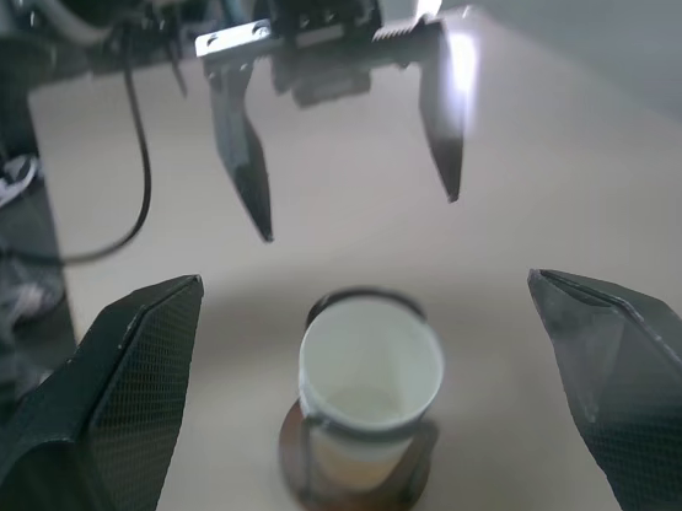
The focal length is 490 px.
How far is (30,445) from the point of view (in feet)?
0.177

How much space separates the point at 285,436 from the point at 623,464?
0.281 m

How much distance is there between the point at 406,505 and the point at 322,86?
9.87 inches

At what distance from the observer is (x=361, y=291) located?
0.265m

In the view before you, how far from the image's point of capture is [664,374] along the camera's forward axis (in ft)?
0.219

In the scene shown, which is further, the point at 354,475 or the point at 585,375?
the point at 354,475

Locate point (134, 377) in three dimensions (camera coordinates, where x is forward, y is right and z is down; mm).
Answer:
(68, -29, 17)

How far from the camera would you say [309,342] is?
249 mm

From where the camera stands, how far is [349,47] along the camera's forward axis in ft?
0.648

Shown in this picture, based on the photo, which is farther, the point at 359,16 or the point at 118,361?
the point at 359,16

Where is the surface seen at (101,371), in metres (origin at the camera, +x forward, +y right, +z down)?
(0.063, -0.032, 0.015)

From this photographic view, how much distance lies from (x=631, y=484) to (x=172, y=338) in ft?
0.250

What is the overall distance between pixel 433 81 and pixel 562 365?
0.159m

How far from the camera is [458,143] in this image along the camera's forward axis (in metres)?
0.220

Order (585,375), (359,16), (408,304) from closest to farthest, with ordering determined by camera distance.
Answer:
(585,375), (359,16), (408,304)

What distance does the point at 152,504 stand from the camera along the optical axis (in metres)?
0.073

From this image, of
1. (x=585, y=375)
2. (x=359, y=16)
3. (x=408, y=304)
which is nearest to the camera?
(x=585, y=375)

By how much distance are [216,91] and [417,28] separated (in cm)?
9.1

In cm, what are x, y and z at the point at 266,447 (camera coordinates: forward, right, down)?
(32.8, -5.1, 13.0)

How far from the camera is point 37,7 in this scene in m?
0.211

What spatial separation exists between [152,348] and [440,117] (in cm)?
17.8

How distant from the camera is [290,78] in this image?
0.660ft

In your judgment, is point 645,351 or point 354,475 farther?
point 354,475
